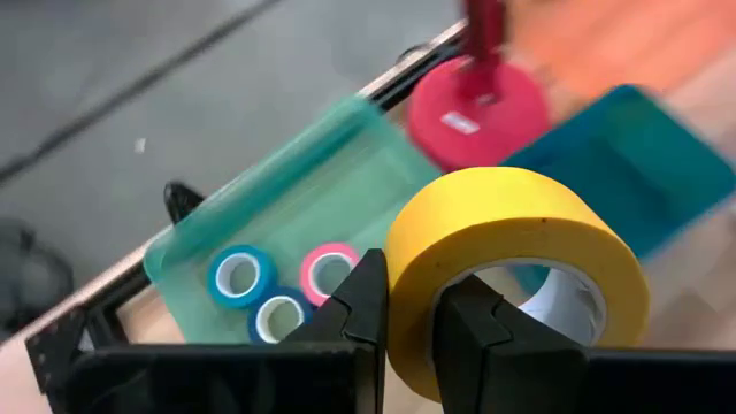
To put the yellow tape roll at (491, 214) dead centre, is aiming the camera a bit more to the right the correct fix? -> Yes
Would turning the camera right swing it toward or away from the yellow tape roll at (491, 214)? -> Toward
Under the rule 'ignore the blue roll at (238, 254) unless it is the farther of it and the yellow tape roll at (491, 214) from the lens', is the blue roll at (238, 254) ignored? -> No
